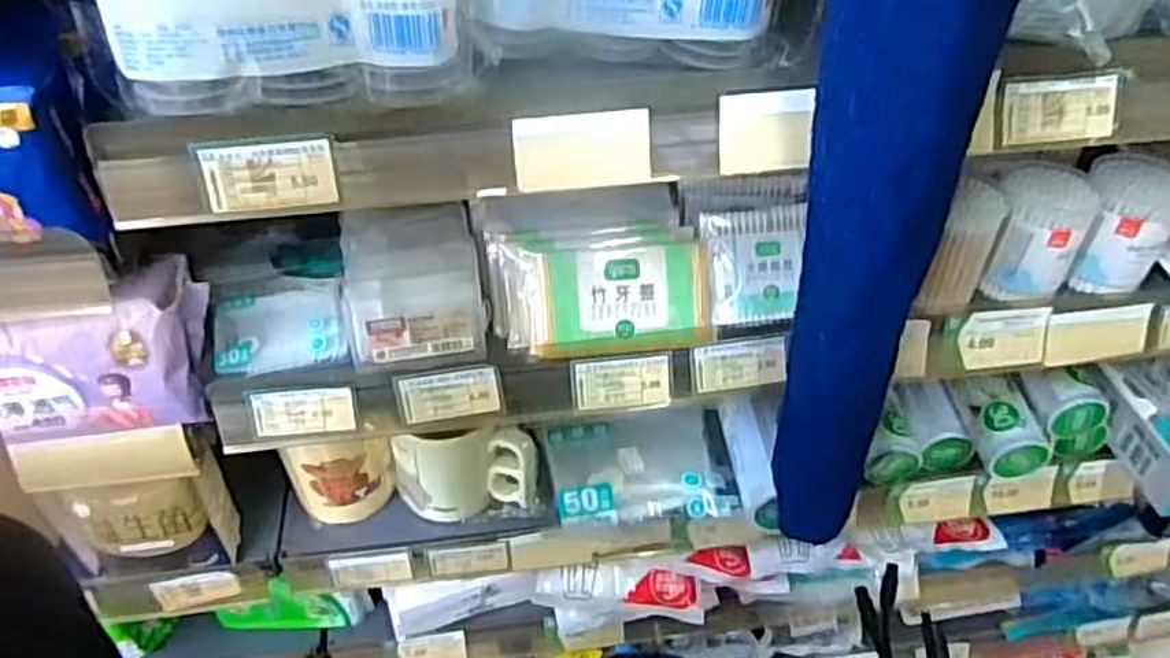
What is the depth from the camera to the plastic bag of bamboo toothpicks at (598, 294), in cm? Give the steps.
Edge pixels: (492, 301), (706, 285)
True span across the view ≈ 13.2 cm
Span in pixels = √((706 − 492)² + (301 − 285)²) = 215 px
Focal length ≈ 850 px
Distance from the camera = focal length × true span / span in pixels = 850 × 13.2 / 215 = 52.2 cm
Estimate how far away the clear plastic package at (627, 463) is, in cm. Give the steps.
Edge pixels: (550, 479), (727, 457)
True span across the view ≈ 13.8 cm
Span in pixels = √((727 − 550)² + (479 − 457)²) = 178 px
Distance from the camera = focal length × true span / span in pixels = 850 × 13.8 / 178 = 65.9 cm
